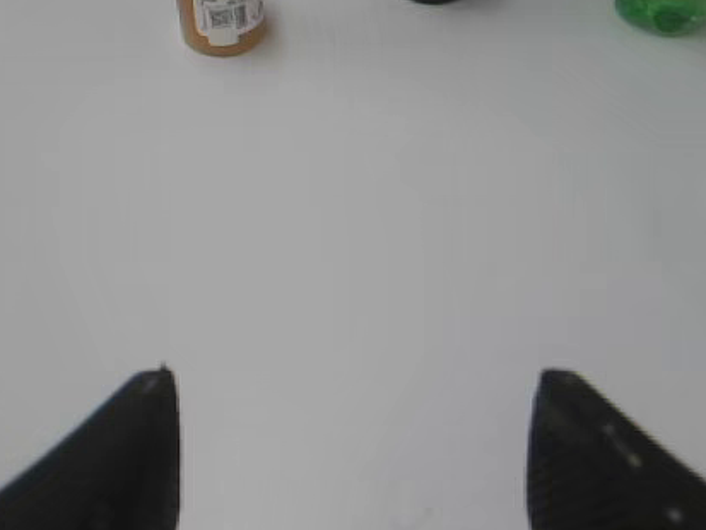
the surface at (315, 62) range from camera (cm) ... 49.9
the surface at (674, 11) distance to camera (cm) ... 50.7
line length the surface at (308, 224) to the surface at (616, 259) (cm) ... 15.5
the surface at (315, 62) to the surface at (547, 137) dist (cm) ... 14.4
